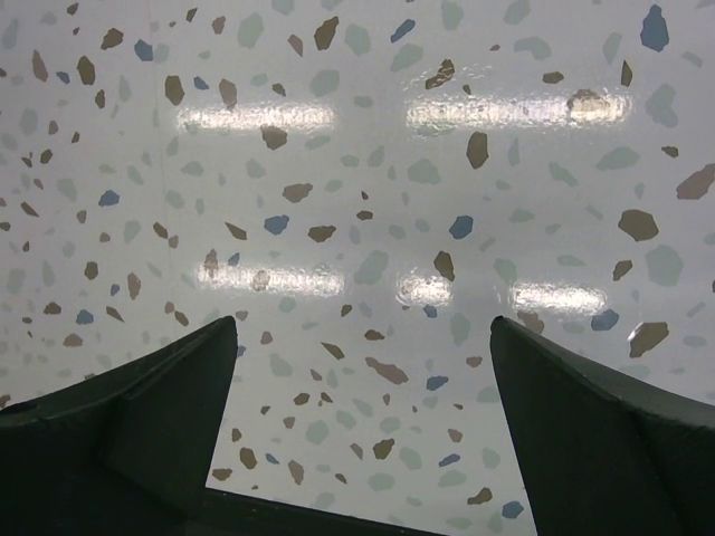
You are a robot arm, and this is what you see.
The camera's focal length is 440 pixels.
what is distance of the spot at pixel <391, 402> to the camera
In m, please. Return JSON. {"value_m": 0.302}
distance from camera to the spot at pixel <331, 501>, in m? Return JSON. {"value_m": 0.331}
What's the range from the camera to the spot at pixel <463, 233>, in m? Return JSON. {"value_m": 0.266}
The spot at pixel <345, 108> further away than the spot at pixel <140, 417>? Return JSON. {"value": true}
If I drew a straight line from the spot at pixel <345, 108> to the spot at pixel <391, 402>, how long would it be, in m? Return JSON. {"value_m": 0.194}
What distance separates the spot at pixel <329, 72> from the camera, in m? Return JSON. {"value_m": 0.264}
Find the depth of the spot at pixel <407, 55>. In m, please. Return JSON. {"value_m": 0.252}
distance the spot at pixel <407, 55> and the spot at pixel <463, 233>
In m, please. Return JSON. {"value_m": 0.109}
